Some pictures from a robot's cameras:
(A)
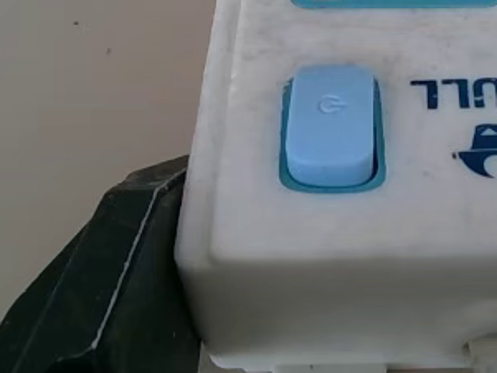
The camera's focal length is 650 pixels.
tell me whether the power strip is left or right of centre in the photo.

right

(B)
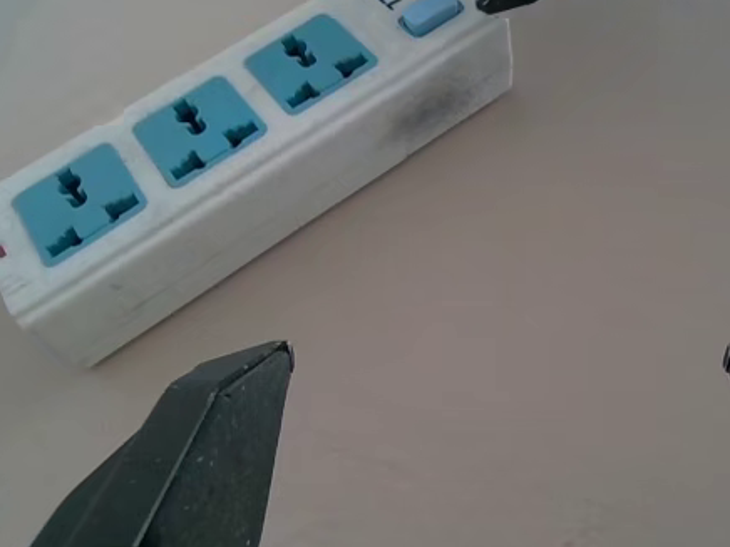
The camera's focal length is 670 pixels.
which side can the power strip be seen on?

left

